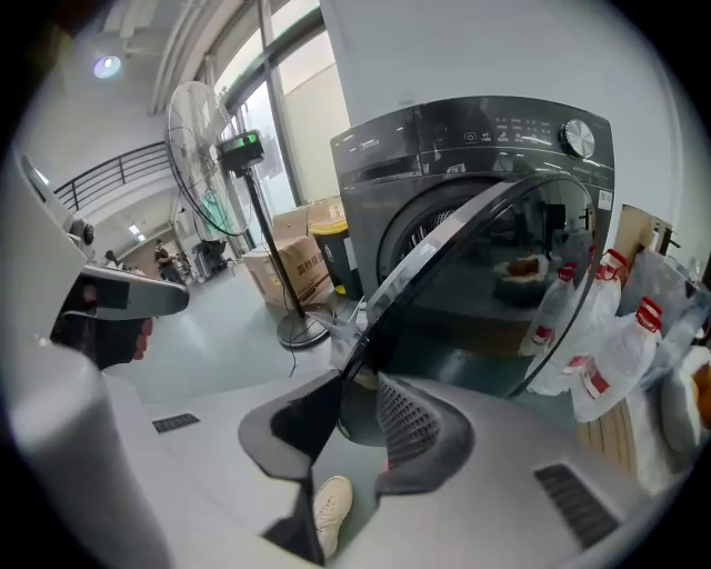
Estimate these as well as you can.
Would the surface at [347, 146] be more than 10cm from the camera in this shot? yep
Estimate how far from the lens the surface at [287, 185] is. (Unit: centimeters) 173.9cm
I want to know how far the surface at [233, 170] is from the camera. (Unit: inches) 23.3in
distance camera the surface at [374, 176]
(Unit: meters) 0.327m
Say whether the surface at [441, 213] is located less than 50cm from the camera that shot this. yep
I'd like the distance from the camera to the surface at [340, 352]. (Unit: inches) 35.9in
